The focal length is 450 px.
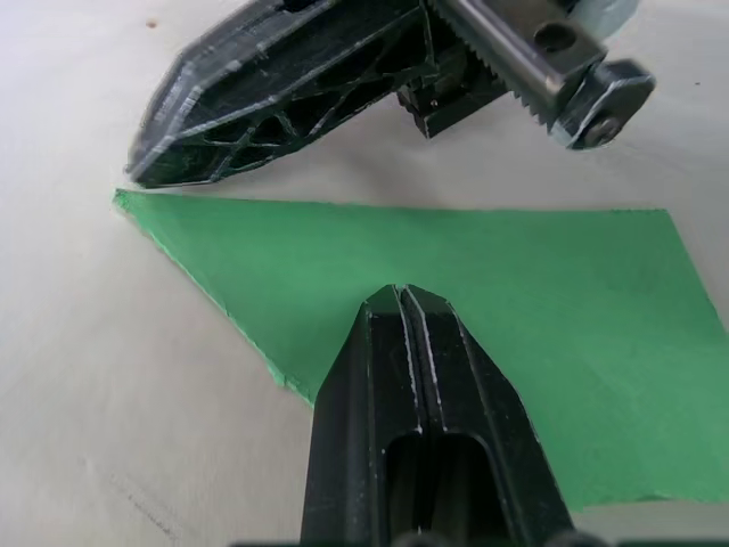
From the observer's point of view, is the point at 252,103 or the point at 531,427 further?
the point at 252,103

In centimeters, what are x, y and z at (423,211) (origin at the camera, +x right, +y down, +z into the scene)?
(1.6, -1.7, 12.7)

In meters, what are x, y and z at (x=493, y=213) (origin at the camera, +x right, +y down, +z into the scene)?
(0.036, -0.016, 0.126)

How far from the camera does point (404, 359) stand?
2.65 inches

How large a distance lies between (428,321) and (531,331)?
0.140ft

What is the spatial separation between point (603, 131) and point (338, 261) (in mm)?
63

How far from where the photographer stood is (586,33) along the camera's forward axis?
0.263 feet

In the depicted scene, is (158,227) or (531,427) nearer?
(531,427)

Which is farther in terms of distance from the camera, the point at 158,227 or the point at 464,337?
the point at 158,227

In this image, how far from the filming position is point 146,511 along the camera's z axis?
8.6 centimetres

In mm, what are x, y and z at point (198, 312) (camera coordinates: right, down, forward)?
(-38, 9, 101)

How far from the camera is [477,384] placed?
6.5 cm

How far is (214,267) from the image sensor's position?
0.104m

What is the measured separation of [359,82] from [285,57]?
0.017 metres

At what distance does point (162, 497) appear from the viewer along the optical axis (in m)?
0.087

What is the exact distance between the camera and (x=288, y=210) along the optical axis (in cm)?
11.7

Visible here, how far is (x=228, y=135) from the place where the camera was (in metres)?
0.100

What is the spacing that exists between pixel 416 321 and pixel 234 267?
0.050m

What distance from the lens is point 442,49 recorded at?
0.100 meters

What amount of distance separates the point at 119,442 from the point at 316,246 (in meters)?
0.060
